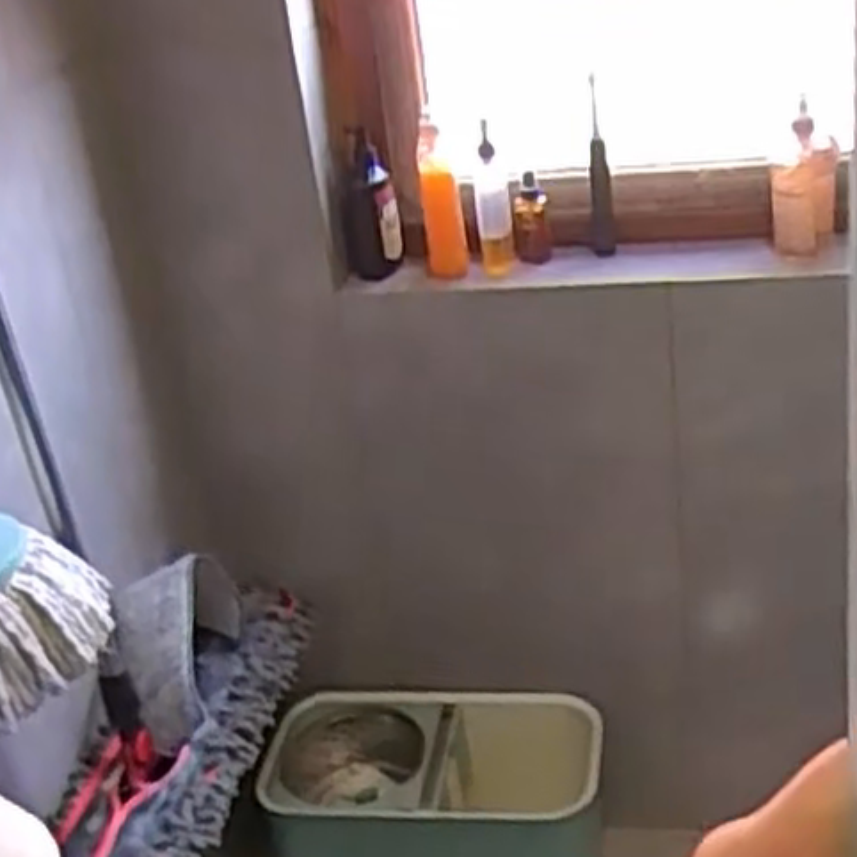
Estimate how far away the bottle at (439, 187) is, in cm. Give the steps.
Endpoints: (426, 113), (446, 279)
Physical size ≈ 21.1 cm
Size in the image = √((446 - 426)² + (279 - 113)²) = 167 px
Focal length ≈ 1250 px
Depth = focal length × physical size / size in the image = 1250 × 21.1 / 167 = 157.9 cm
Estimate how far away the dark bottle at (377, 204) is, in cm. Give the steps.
Endpoints: (360, 127), (376, 280)
Physical size ≈ 20.0 cm
Size in the image = √((376 - 360)² + (280 - 127)²) = 154 px
Depth = focal length × physical size / size in the image = 1250 × 20.0 / 154 = 162.3 cm
